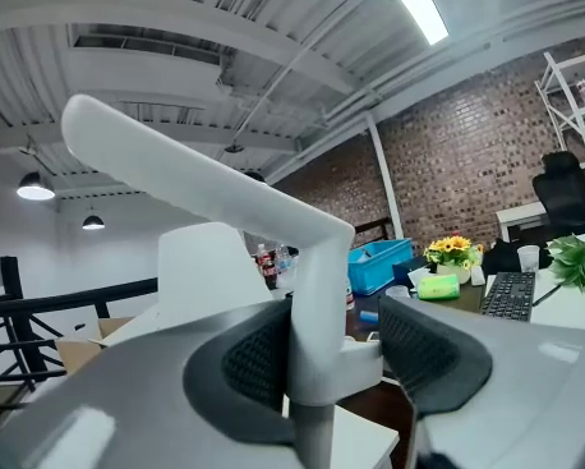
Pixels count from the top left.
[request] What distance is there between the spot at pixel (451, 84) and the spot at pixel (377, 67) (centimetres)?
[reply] I get 101.8 cm.
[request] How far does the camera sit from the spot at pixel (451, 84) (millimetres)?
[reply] Depth: 1393 mm.
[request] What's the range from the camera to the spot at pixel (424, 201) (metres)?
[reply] Maybe 2.090 m.
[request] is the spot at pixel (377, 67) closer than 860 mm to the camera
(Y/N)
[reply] N.
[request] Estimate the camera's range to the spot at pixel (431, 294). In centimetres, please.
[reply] 51.8 cm, roughly.
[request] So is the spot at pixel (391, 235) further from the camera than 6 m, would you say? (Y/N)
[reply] N.
